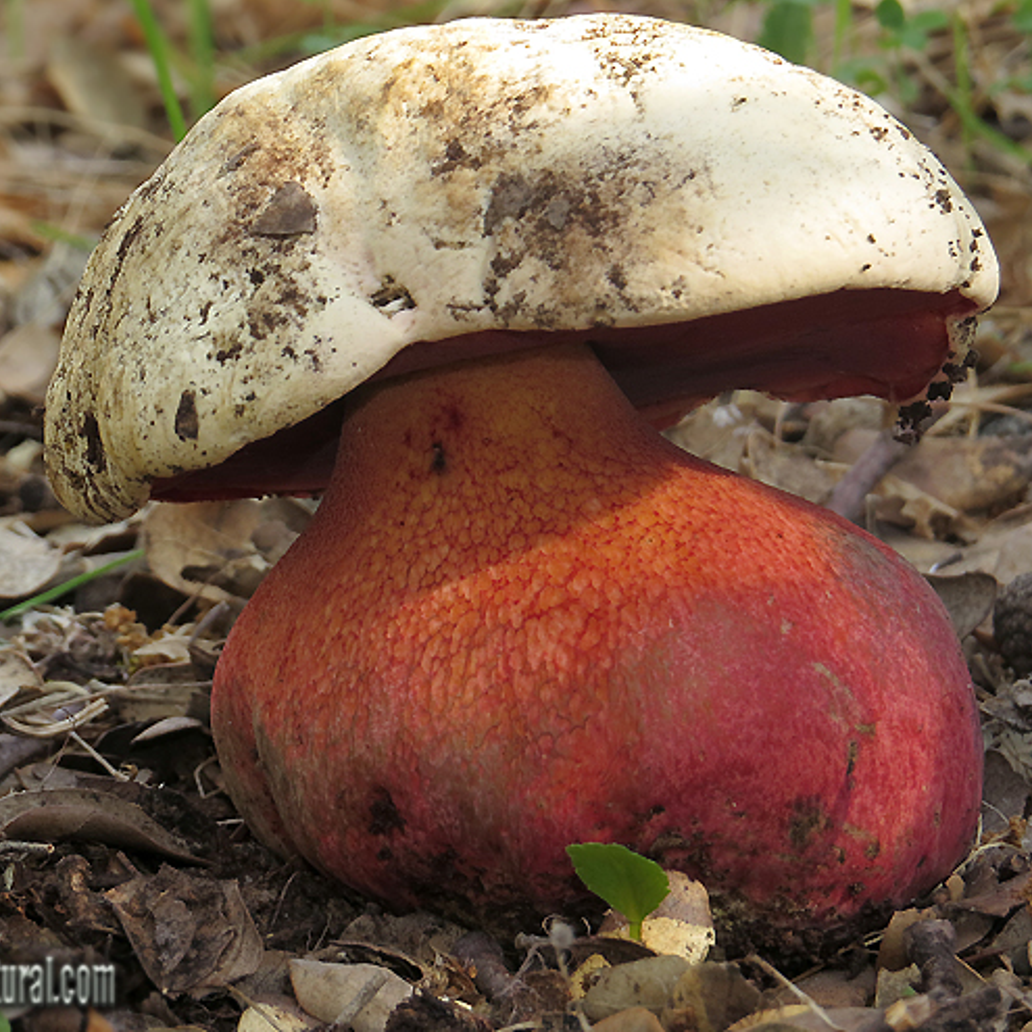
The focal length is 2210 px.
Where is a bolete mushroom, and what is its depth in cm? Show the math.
Position in the image: (538, 465)
Opposite edges: (313, 65), (822, 941)
Apparent size = √((822 − 313)² + (941 − 65)²) = 1013 px
Actual size ≈ 13.8 cm
Depth = focal length × actual size / apparent size = 2210 × 13.8 / 1013 = 30.1 cm
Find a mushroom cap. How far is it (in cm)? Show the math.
Position in the image: (505, 249)
Opposite edges: (71, 315), (947, 174)
Apparent size = √((947 − 71)² + (315 − 174)²) = 887 px
Actual size ≈ 11.9 cm
Depth = focal length × actual size / apparent size = 2210 × 11.9 / 887 = 29.6 cm
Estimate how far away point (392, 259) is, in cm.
29.0
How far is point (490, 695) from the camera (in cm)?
30.0
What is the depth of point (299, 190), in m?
0.299
